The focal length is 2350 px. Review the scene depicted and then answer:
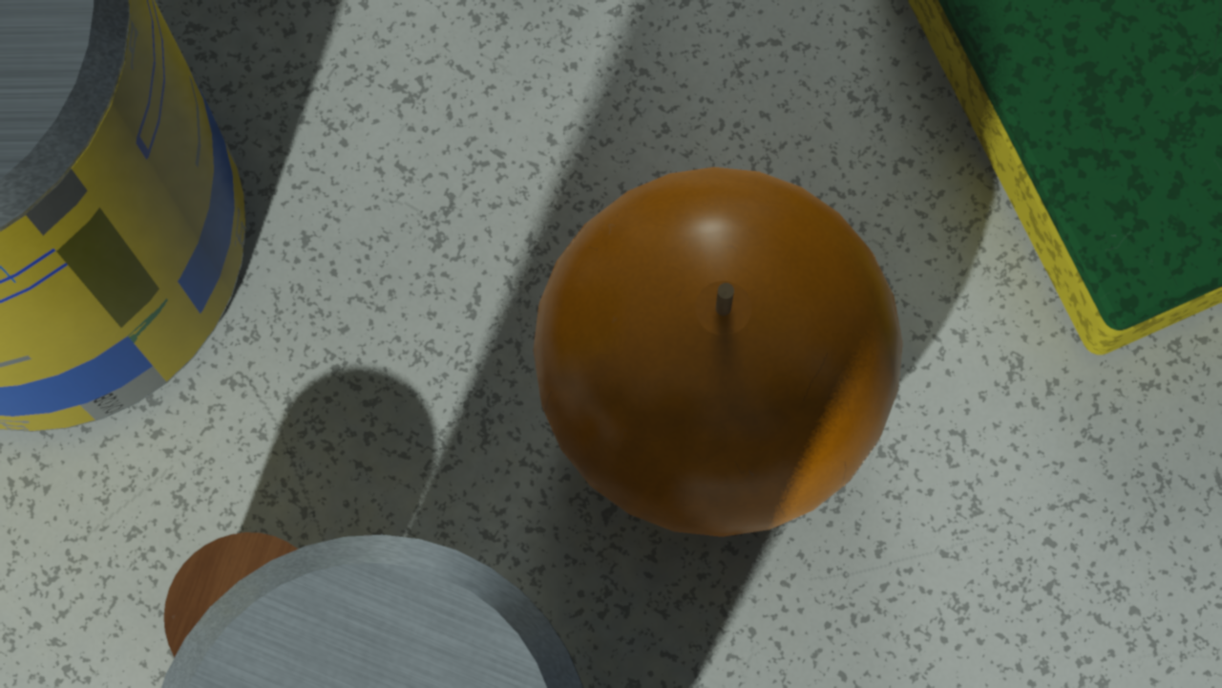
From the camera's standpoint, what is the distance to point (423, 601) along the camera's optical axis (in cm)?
27.9

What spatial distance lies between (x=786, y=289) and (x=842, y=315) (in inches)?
0.41

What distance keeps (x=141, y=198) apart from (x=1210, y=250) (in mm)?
180

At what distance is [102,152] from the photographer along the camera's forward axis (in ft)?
1.08

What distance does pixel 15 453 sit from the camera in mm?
421

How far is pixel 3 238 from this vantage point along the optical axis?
12.72 inches

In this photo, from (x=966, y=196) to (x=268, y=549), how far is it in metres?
0.14

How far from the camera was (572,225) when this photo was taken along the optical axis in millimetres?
430

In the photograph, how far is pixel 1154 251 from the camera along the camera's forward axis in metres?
0.40

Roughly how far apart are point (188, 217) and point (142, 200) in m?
0.03

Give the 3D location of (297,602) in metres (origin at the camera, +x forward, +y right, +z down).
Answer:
(0.279, -0.037, 0.031)

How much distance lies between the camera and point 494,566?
0.41 meters

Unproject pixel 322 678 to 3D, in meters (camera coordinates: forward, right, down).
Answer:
(0.277, -0.034, 0.039)

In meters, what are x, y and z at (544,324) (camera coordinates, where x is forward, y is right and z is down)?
(0.385, -0.011, -0.003)

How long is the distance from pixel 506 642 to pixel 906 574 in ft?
0.49

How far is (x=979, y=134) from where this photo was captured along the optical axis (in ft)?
1.41

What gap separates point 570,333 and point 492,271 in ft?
0.18

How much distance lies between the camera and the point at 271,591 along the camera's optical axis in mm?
279
